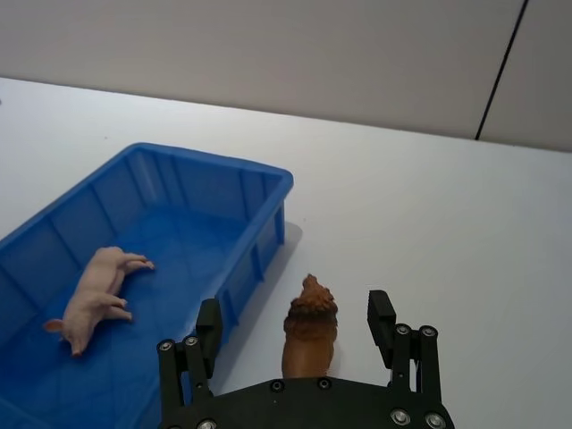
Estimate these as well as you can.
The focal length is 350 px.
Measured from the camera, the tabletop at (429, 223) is 35.6 centimeters away.
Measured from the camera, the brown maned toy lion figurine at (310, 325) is 21.5 centimeters away.
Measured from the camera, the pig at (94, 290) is 27.3 centimeters away.
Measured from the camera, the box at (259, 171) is 31.3 centimeters away.
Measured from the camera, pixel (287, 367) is 20.7 centimeters away.
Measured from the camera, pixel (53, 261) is 29.1 centimeters away.
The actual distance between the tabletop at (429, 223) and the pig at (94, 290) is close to 31.1 centimeters.
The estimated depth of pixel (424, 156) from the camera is 43.9 centimeters.
